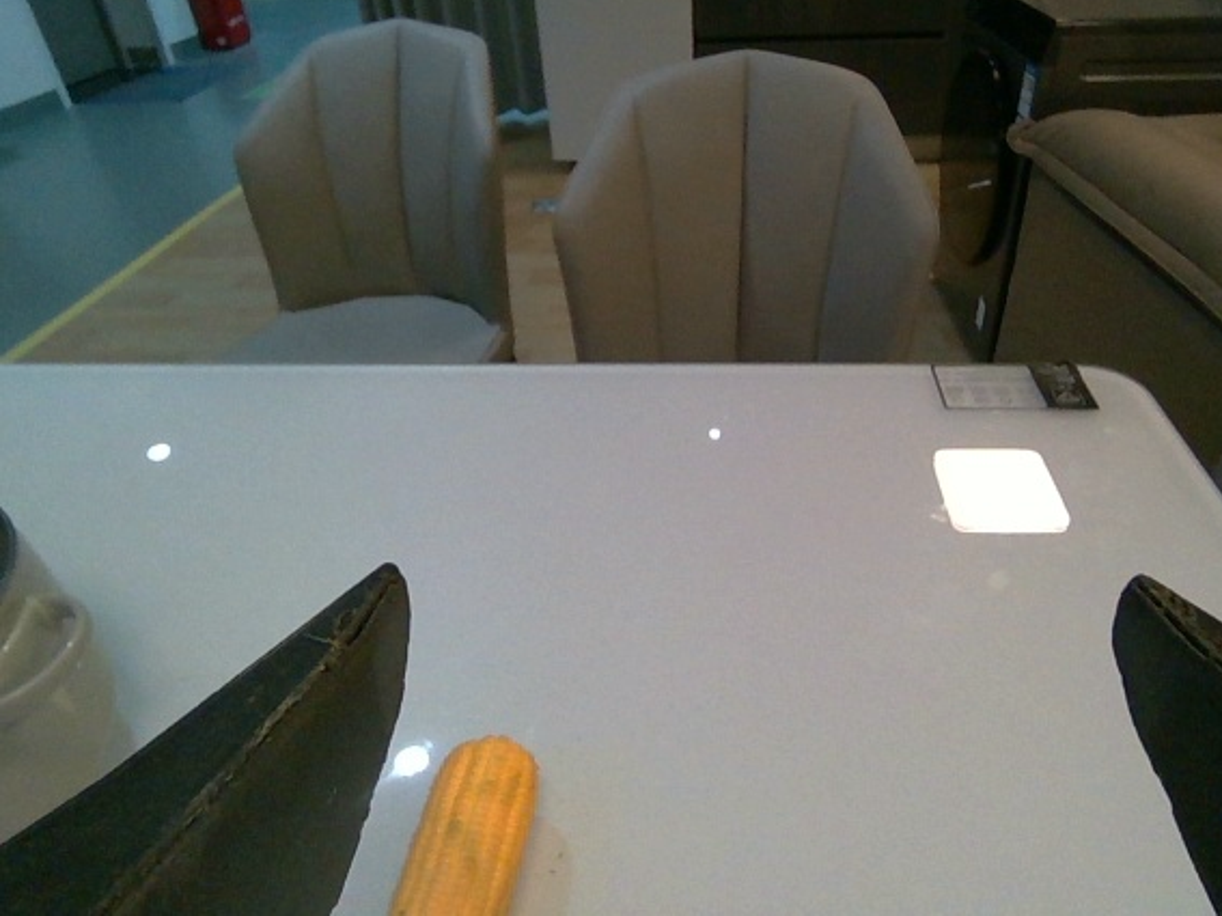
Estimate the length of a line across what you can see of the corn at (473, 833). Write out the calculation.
Real span ≈ 4.9 cm
Opposite edges: (421, 818), (525, 848)
Span in the image = √((525 - 421)² + (848 - 818)²) = 108 px
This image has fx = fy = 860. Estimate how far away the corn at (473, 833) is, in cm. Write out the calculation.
Distance = focal length · real span / span in the image = 860 · 4.9 / 108 = 39.0 cm
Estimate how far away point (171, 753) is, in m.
0.069
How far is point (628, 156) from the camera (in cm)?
99.3
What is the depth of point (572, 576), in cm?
59.7
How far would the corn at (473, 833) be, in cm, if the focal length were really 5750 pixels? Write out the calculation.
Distance = focal length · real span / span in the image = 5750 · 4.9 / 108 = 260.9 cm
